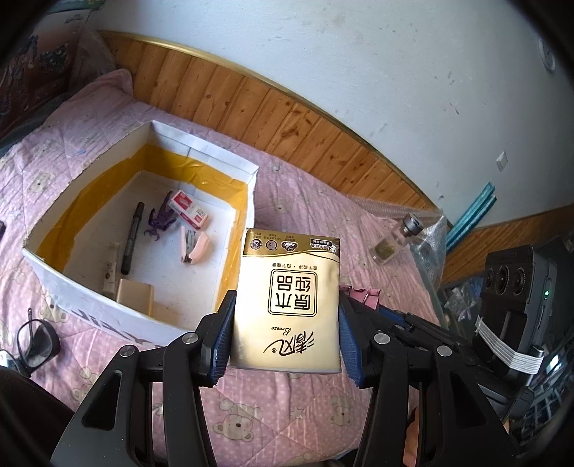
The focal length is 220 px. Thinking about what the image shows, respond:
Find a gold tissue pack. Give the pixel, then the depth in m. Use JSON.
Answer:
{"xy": [287, 302], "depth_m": 0.101}

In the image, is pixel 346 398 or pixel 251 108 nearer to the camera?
pixel 346 398

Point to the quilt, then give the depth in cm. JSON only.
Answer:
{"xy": [305, 216], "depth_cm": 58.6}

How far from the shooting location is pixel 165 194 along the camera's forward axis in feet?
1.208

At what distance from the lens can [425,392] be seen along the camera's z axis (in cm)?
5.4

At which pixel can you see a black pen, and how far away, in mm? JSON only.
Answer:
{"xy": [132, 237], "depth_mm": 272}

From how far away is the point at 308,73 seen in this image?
529 mm

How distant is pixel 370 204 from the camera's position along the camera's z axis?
34.44 inches

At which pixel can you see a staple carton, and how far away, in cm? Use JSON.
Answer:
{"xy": [188, 210], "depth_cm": 35.0}

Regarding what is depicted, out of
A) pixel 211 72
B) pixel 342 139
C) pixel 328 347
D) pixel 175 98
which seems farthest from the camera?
pixel 342 139

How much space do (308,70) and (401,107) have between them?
0.343 metres

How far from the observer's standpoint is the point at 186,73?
49.0 cm

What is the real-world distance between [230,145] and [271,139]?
0.462 feet

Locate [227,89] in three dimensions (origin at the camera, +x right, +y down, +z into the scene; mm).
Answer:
(-172, -451, 549)

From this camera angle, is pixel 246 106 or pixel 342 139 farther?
pixel 342 139

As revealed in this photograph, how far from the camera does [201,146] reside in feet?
1.105

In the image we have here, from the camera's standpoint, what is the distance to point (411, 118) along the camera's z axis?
24.04 inches

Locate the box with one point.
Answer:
[251, 180]

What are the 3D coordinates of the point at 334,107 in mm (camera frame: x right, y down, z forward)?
(163, -418, 609)

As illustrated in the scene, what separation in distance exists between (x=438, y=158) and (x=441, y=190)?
18.3cm

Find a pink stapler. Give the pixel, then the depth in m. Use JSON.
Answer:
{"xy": [196, 248], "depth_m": 0.317}

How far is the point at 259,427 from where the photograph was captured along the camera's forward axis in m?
0.209

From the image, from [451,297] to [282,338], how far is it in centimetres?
187.7
